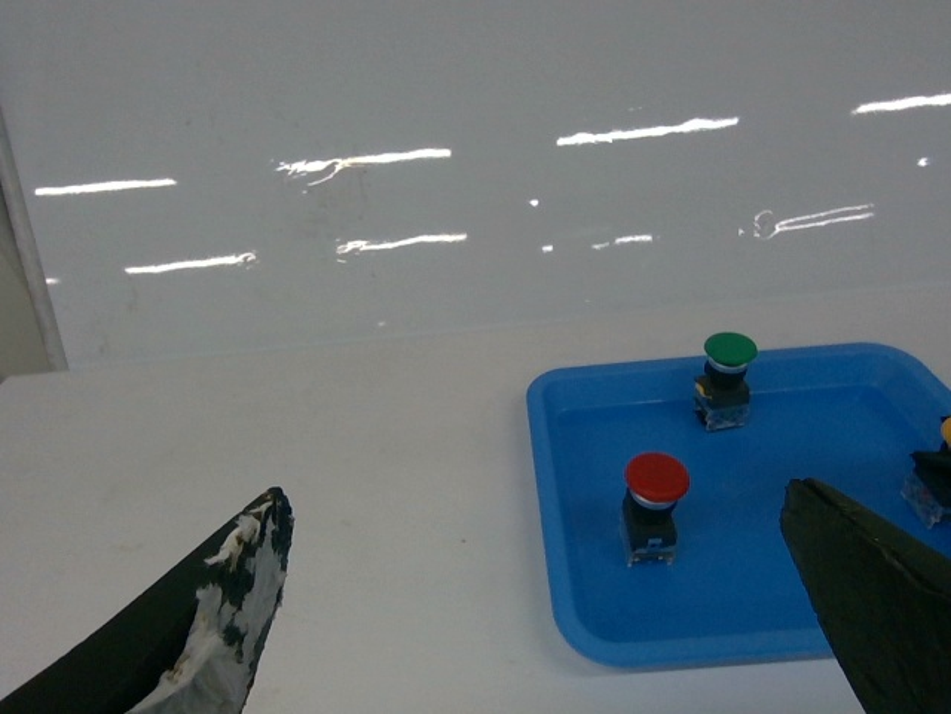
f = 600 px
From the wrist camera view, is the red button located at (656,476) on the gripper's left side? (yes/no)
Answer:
No.
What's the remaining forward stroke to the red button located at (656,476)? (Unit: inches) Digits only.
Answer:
8.0
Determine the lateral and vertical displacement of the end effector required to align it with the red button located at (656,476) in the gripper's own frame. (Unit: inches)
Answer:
3.7 right / 6.6 down
